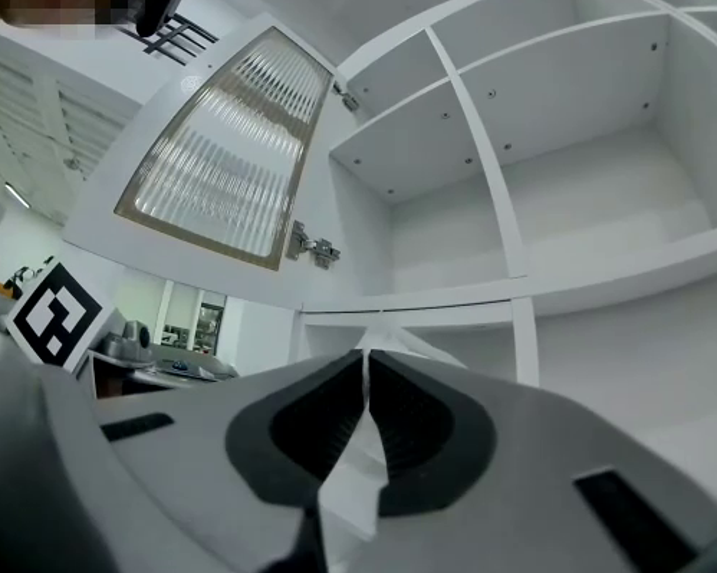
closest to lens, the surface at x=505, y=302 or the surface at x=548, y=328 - the surface at x=505, y=302
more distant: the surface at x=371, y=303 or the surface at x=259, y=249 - the surface at x=259, y=249
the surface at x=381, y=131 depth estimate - 33.1 cm
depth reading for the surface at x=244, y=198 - 26.2 cm
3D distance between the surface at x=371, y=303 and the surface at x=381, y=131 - 31.6 cm
